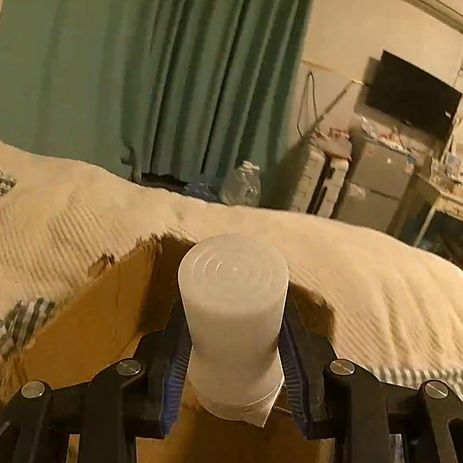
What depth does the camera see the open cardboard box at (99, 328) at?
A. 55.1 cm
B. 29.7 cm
B
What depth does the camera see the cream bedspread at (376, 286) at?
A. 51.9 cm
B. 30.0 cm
A
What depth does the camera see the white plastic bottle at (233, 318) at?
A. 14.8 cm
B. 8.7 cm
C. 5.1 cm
B
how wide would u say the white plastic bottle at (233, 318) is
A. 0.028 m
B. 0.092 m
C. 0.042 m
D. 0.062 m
A
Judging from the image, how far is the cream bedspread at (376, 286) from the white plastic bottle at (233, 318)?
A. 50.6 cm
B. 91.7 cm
A
